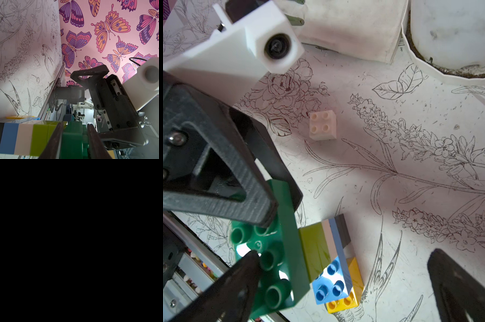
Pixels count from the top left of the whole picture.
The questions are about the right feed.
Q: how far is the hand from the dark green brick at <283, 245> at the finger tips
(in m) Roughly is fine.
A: ~0.03 meters
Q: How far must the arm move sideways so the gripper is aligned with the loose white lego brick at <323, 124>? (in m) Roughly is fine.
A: 0.03 meters left
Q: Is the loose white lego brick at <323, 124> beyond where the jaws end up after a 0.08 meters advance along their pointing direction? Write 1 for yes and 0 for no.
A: 1
